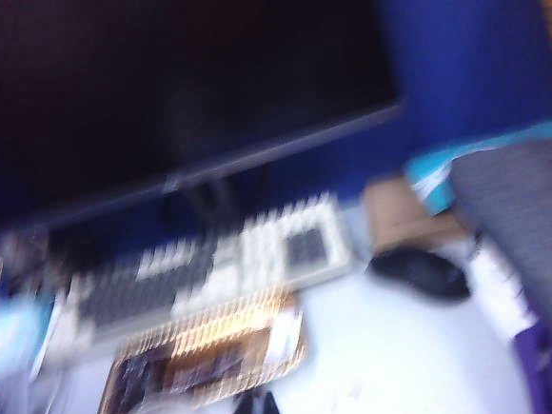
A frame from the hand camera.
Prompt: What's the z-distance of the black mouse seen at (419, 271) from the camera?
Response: About 473 millimeters

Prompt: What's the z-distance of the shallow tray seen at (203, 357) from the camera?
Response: About 490 millimeters

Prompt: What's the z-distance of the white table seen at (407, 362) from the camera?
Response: About 417 millimeters

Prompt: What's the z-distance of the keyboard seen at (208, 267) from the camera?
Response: About 612 millimeters

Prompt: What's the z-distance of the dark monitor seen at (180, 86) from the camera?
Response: About 496 millimeters

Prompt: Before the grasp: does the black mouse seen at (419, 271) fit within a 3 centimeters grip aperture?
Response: No

